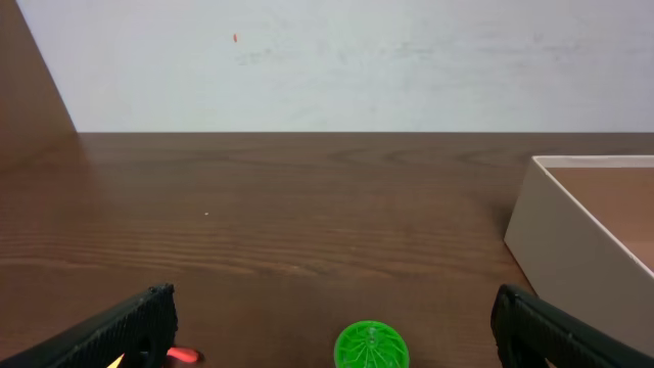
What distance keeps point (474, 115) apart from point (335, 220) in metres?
0.350

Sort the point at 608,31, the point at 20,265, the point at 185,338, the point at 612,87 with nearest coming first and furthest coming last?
the point at 185,338 < the point at 20,265 < the point at 608,31 < the point at 612,87

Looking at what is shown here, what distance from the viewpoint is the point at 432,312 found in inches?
11.13

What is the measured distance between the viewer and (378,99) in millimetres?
572

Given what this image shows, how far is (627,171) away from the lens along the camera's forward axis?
0.302 meters

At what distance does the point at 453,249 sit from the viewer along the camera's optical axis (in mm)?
346

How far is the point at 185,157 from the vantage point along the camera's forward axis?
1.773 ft

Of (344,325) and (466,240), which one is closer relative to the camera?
(344,325)

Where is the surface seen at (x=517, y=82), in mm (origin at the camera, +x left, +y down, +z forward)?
(-310, -169, 544)

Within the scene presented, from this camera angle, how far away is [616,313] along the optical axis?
214 millimetres

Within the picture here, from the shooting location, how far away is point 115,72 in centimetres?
57.3

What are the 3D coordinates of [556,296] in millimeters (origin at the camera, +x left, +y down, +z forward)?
(-187, 93, 271)

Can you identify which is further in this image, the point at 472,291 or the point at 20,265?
the point at 20,265

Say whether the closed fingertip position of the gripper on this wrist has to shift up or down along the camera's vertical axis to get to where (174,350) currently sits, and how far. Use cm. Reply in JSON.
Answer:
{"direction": "down", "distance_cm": 8.8}

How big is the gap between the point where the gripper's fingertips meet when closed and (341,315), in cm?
20.3

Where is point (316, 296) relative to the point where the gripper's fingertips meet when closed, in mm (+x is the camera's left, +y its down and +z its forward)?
(11, 68, 205)

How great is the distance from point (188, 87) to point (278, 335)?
0.476 m

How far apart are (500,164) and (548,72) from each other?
7.23 inches

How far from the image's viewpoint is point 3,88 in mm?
519

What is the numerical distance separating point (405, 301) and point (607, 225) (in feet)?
0.750

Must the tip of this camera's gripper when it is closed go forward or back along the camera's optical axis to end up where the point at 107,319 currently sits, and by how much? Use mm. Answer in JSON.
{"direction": "back", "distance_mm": 25}

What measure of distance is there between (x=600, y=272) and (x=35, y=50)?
2.670 feet

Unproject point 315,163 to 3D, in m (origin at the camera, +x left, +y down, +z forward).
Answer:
(0.022, -0.033, 0.515)

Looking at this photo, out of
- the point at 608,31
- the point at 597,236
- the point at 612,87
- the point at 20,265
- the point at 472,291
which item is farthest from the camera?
the point at 612,87

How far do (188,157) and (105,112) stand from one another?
8.68 inches

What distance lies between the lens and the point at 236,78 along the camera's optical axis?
566 millimetres
